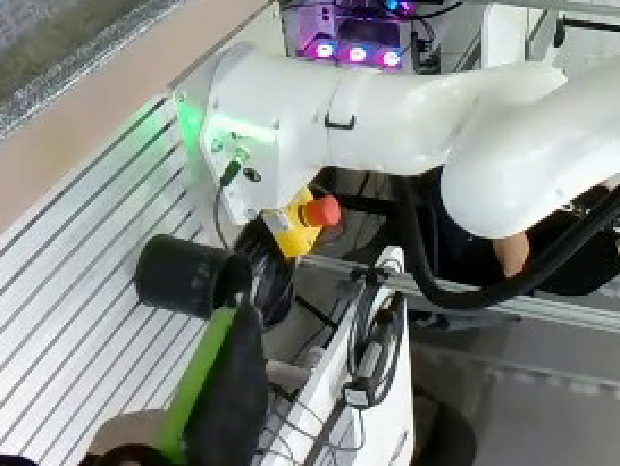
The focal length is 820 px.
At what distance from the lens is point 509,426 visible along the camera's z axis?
3395 mm

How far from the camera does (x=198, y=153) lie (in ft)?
3.023

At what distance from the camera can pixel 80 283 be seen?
2.587ft

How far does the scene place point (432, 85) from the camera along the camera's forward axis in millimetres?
853

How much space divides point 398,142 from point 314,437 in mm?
476

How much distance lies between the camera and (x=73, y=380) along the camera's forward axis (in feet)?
2.630

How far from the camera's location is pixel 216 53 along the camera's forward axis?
0.917 metres

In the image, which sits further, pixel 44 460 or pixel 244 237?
pixel 244 237

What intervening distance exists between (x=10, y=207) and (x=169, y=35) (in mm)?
190

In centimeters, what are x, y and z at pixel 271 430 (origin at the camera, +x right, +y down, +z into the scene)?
(-5.5, 25.7, 105.7)

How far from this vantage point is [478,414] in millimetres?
3464

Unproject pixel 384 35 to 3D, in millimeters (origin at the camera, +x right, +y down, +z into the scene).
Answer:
(235, -634, 2591)

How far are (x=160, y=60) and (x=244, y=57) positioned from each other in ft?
1.148

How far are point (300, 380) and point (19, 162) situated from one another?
2.334 feet

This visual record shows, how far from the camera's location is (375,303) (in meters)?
1.228

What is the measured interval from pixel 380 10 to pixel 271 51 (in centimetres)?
160.2

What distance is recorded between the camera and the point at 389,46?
8.452 ft

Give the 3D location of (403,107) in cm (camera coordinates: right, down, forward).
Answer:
(9.6, -12.9, 84.5)

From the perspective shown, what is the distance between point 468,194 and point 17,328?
44.3 centimetres

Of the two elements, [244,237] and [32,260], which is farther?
[244,237]
